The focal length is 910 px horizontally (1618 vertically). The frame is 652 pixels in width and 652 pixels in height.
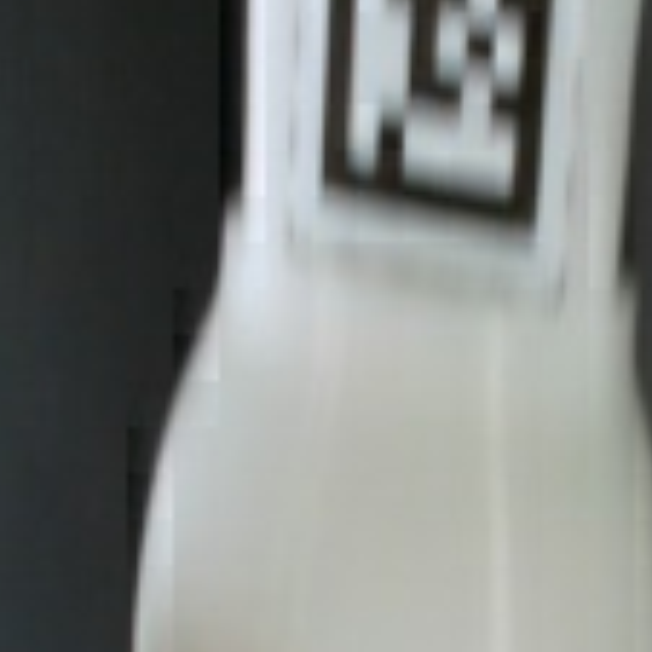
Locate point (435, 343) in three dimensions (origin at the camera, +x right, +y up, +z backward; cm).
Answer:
(1.0, -0.1, -8.2)

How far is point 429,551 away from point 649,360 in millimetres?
65

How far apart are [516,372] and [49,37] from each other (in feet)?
0.233

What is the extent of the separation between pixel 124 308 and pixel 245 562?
0.170ft

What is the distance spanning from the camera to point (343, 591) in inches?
3.14

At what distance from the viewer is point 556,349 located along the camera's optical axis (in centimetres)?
8.3

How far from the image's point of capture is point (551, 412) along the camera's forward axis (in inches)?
3.25

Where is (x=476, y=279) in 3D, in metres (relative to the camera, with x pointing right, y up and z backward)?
(0.014, 0.002, -0.083)

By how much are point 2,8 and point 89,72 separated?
0.011 meters

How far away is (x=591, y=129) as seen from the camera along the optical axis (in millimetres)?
82

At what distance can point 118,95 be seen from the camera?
0.125 m

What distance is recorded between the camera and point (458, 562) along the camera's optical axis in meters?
0.079

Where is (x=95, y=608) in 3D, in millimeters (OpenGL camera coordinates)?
(-34, -23, -136)

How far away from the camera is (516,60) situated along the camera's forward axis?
0.082 meters

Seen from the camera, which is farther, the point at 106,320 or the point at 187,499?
the point at 106,320

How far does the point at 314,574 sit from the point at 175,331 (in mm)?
54

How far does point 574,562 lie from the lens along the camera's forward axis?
8.2cm

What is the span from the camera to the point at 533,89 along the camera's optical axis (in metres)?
0.082

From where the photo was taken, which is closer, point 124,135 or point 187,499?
point 187,499

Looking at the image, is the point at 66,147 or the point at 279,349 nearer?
the point at 279,349

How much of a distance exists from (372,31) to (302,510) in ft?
0.083
